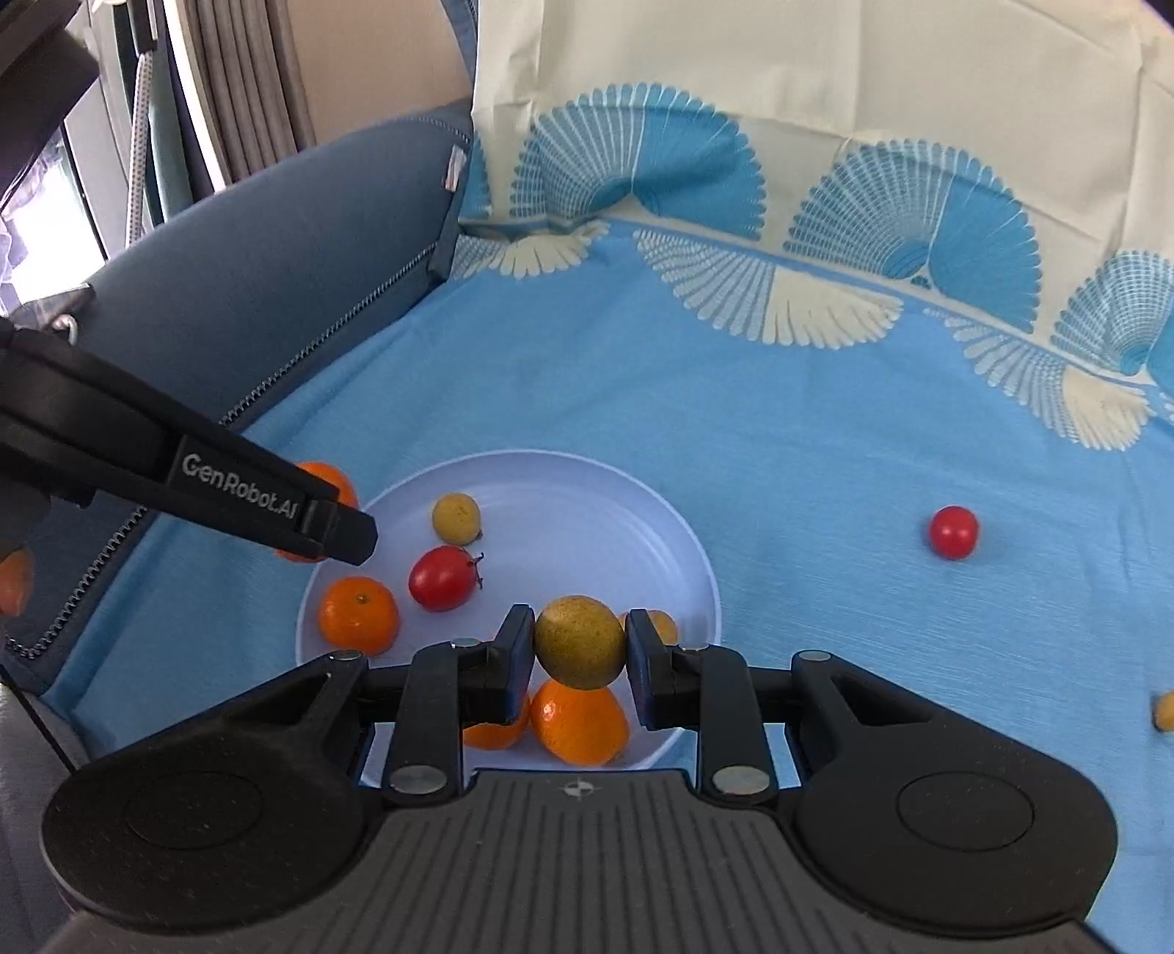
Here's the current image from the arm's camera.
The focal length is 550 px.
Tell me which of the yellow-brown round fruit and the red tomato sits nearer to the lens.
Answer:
the yellow-brown round fruit
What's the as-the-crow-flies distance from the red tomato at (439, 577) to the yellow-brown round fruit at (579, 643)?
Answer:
5.6 in
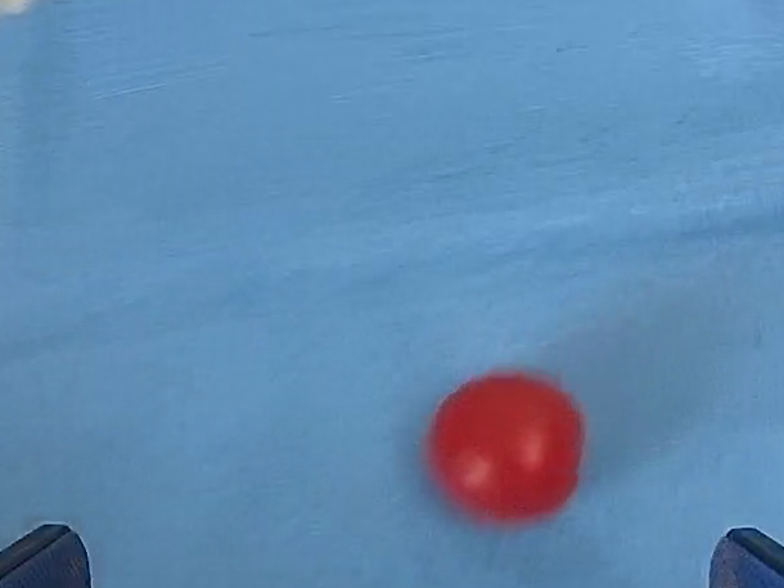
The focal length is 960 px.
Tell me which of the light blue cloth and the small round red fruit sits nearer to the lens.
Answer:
the small round red fruit
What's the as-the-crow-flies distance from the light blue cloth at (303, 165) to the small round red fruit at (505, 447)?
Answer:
3.7 in
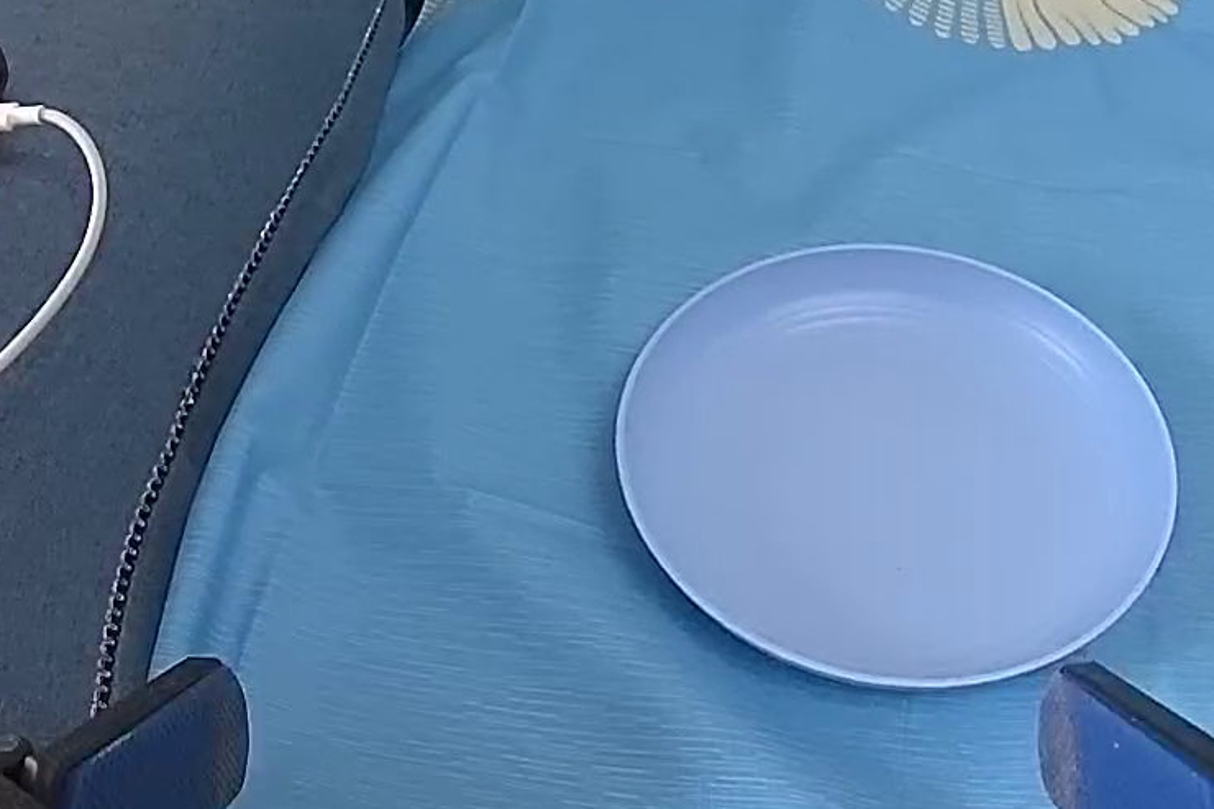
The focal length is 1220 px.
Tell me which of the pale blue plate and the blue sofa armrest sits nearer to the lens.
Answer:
the blue sofa armrest
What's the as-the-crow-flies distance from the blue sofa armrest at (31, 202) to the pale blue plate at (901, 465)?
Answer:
11.9 in
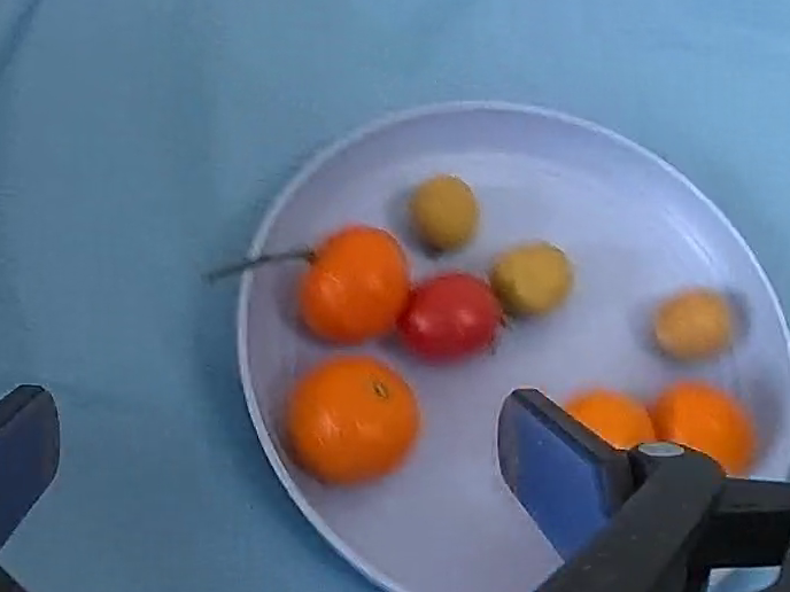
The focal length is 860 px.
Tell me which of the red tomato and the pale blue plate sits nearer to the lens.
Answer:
the red tomato
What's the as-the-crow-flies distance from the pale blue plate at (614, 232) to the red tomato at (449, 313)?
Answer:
3.5 in
